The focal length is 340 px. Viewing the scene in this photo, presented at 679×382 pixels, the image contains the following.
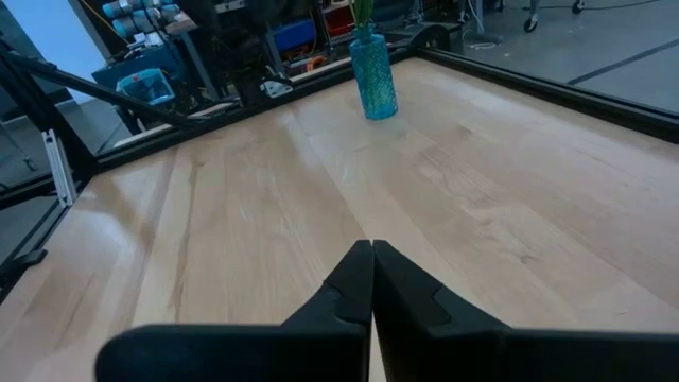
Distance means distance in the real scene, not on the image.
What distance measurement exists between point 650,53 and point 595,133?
2.748 metres

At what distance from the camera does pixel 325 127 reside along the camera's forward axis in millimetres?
575

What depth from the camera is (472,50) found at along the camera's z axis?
10.825 ft

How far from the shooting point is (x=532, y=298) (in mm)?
236

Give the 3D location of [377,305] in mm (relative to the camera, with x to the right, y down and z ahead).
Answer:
(9, 29, 88)

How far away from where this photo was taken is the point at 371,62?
1.630ft

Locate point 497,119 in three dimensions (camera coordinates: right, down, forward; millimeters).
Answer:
(203, -96, 447)

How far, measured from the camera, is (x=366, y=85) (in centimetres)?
52.0

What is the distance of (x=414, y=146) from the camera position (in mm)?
445

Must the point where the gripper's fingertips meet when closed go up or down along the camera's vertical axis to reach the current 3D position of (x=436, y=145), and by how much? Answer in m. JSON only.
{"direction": "up", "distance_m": 0.078}

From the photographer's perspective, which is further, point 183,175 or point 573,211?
point 183,175

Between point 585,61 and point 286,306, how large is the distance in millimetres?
2990

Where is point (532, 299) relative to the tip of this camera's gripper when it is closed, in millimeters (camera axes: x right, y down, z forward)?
(121, 55, 126)

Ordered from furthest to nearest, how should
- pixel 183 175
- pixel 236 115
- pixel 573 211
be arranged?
1. pixel 236 115
2. pixel 183 175
3. pixel 573 211

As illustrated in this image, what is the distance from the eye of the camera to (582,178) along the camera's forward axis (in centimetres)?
31.7

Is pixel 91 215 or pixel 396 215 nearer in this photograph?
pixel 396 215

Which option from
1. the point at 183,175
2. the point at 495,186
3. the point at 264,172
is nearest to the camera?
the point at 495,186

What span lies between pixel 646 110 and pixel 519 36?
137.98 inches

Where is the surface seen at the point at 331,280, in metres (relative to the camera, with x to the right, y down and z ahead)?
(-0.002, 0.019, 0.075)

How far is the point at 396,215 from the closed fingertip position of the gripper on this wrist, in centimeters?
24.0

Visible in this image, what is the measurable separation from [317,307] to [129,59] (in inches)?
116.86

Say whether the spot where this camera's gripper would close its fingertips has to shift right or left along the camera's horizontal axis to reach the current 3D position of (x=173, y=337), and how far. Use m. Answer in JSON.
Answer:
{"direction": "left", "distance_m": 0.027}

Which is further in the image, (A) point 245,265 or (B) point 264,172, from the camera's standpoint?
(B) point 264,172

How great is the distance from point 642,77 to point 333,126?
95.39 inches

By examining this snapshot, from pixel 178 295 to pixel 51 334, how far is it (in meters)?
0.133

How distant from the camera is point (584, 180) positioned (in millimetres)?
314

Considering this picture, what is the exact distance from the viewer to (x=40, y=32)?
3440 millimetres
